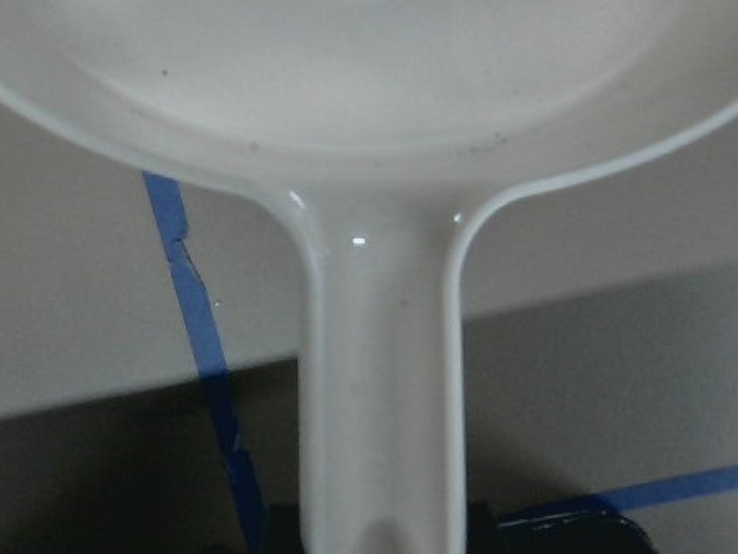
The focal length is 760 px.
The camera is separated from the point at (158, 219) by 239mm.
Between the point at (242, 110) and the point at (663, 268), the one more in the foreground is the point at (242, 110).
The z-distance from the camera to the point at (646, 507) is 281mm.
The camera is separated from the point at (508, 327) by 259mm.
